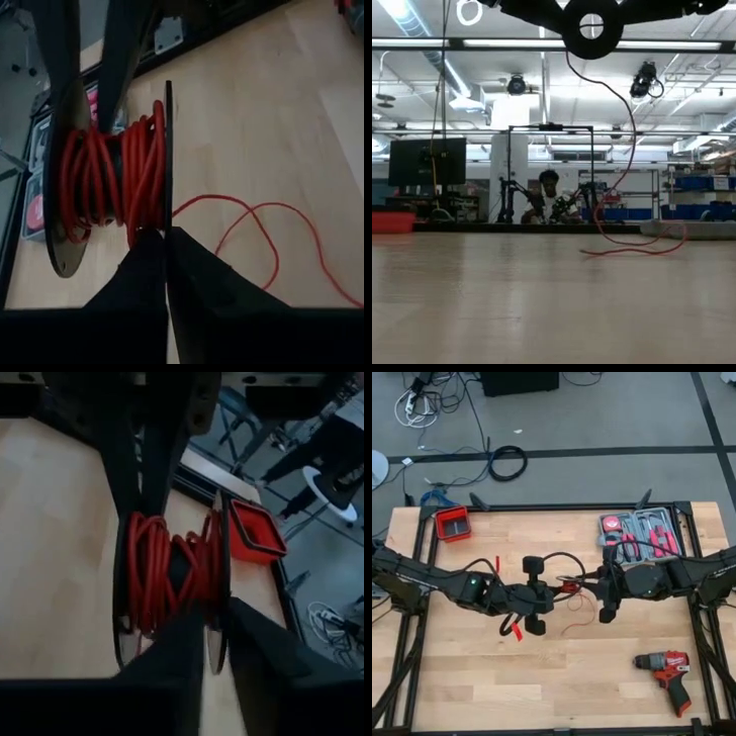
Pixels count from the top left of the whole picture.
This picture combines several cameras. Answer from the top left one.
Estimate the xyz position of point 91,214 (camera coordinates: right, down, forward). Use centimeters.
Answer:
(-3.3, 1.2, 11.7)

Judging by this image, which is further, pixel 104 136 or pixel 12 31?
pixel 12 31

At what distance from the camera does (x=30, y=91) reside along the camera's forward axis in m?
2.674

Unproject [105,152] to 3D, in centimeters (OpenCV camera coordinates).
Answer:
(-2.7, -1.0, 11.2)

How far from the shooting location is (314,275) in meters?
0.299

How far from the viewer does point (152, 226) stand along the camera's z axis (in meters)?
0.108

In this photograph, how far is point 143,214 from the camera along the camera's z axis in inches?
4.23

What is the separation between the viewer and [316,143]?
35.7cm

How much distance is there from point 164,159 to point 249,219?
25.9 cm

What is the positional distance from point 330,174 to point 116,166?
27.5cm

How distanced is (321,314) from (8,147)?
2.722 meters

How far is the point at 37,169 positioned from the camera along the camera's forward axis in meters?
0.539

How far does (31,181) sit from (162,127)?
489 mm

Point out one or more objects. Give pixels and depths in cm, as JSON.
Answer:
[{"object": "spool", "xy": [110, 182], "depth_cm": 11.1}]

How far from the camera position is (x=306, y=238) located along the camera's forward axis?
1.039ft

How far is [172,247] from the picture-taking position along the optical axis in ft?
0.291

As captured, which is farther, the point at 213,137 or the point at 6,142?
the point at 6,142

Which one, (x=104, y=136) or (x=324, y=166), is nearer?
(x=104, y=136)
